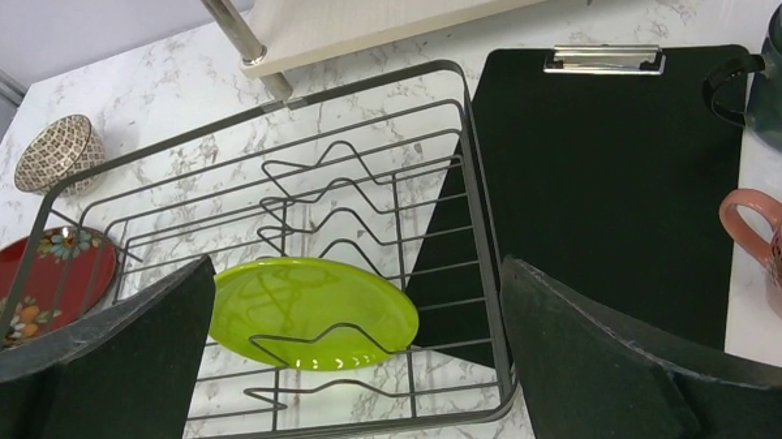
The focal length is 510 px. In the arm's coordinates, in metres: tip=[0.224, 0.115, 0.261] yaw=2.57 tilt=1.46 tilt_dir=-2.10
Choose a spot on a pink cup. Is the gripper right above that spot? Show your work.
Pink cup: pixel (750, 229)
Spot straight below the gripper: (499, 419)
Offset right in the picture ≈ 0.174 m
Offset up in the picture ≈ 0.093 m
Picture right, in the arm's axes = (cos(yaw), sin(yaw)) = (cos(2.57), sin(2.57)) = (-0.841, 0.541)
Picture up, in the arm's axes = (-sin(yaw), cos(yaw)) = (-0.541, -0.841)
Move = offset right × picture right + offset up × picture up = 0.174 × (-0.841, 0.541) + 0.093 × (-0.541, -0.841) = (-0.197, 0.016) m
New position = tip + move = (0.224, 0.115) + (-0.197, 0.016) = (0.027, 0.131) m
Distance to move = √((-0.197)² + 0.016²) = 0.198 m
Lined up (within 0.02 m)? 0.198 ≥ 0.02, so no
